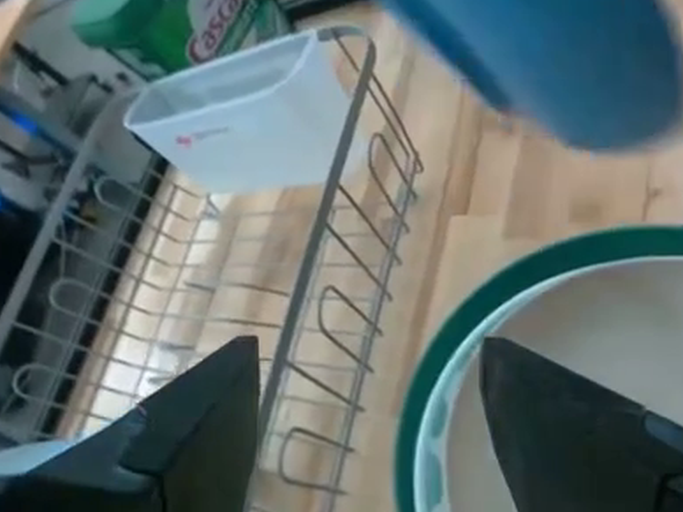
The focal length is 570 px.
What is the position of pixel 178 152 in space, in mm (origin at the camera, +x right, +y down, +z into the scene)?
(-135, -86, 468)

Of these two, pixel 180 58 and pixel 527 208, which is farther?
pixel 180 58

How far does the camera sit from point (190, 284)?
0.576m

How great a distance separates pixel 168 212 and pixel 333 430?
1.160 feet

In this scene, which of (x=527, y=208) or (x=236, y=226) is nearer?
(x=527, y=208)

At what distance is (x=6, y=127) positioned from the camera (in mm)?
2854

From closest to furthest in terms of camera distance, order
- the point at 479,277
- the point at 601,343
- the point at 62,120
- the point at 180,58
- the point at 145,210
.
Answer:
1. the point at 601,343
2. the point at 479,277
3. the point at 180,58
4. the point at 145,210
5. the point at 62,120

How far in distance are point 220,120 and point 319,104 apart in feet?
0.246

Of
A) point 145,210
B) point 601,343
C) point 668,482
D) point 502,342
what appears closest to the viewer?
point 668,482

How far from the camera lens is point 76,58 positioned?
10.273 feet

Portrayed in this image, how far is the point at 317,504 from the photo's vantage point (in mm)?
392

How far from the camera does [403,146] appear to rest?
19.39 inches

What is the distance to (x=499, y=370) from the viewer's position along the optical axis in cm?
9.6

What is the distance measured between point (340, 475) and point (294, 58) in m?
0.293

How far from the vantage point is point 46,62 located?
307.4 cm

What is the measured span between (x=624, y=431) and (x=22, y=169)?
11.202 ft

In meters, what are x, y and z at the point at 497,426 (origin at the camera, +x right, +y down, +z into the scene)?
(0.027, 0.029, 0.099)

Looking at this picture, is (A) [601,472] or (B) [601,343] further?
(B) [601,343]

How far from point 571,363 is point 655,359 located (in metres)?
0.039

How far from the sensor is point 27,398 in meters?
2.179

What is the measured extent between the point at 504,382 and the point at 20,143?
335.2cm

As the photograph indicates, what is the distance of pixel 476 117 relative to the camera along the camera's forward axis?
18.40 inches

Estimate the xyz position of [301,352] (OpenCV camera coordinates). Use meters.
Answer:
(-0.032, 0.078, 0.459)
